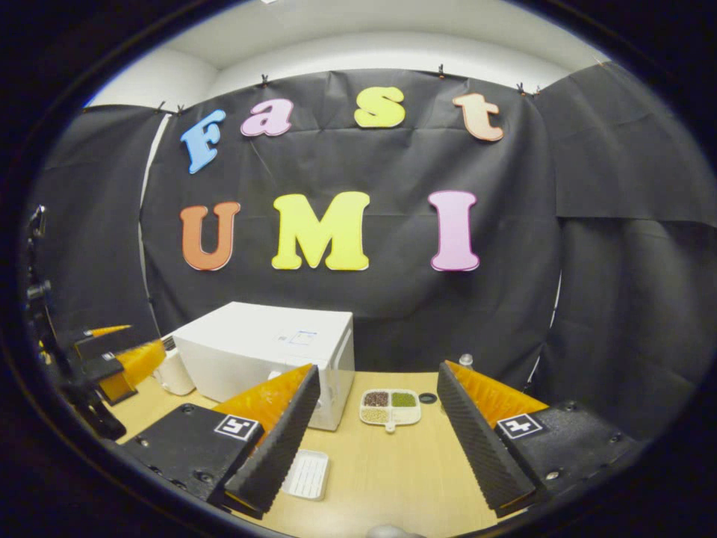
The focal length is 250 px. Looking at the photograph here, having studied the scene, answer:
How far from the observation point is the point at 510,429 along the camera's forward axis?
55 millimetres

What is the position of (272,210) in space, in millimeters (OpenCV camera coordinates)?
(-327, -251, 840)

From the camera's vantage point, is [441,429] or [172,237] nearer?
[441,429]

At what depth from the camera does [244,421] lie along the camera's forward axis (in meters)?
0.07

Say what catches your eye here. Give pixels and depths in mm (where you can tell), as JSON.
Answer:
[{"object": "four-section food tray", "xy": [390, 407], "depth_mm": 538}, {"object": "ribbed white dish", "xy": [307, 474]}]

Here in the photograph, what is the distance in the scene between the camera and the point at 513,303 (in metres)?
0.74

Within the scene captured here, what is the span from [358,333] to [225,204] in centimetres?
78.7

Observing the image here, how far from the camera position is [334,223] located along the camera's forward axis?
82.8cm

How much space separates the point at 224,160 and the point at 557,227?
1.39 meters

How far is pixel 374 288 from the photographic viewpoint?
823 millimetres

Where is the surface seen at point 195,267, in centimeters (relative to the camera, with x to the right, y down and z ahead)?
(-73.6, -1.5, 89.2)

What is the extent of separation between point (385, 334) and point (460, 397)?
767 millimetres

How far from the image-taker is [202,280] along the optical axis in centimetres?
90.0

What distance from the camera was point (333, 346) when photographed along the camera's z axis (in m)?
0.49

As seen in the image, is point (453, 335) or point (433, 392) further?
point (453, 335)

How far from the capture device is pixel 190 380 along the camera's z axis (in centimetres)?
51.6

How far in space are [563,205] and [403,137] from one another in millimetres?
677

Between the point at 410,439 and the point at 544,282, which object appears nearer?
the point at 410,439
